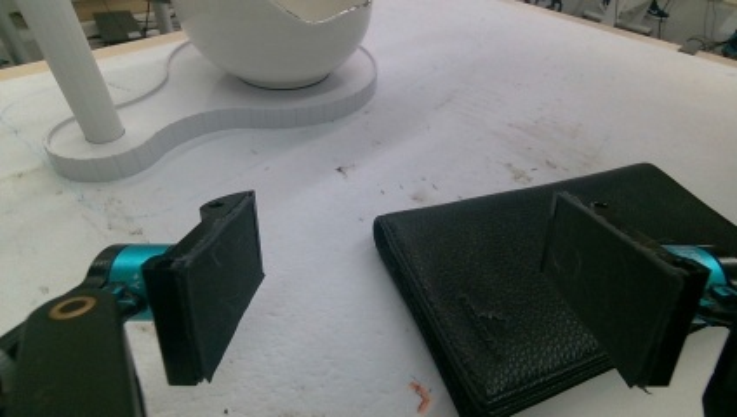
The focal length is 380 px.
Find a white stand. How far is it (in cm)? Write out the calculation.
Position in the image: (86, 99)
Opposite edges: (54, 77), (93, 57)
Apparent size = sqrt((93 - 54)**2 + (77 - 57)**2) = 44 px
Actual size ~ 2.1 cm
Distance from the camera = focal length * actual size / apparent size = 380 * 2.1 / 44 = 18.1 cm
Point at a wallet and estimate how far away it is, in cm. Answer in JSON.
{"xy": [513, 346], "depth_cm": 13.9}
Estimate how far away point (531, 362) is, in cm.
13.5
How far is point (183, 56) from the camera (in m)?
0.308
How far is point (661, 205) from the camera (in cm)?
20.8
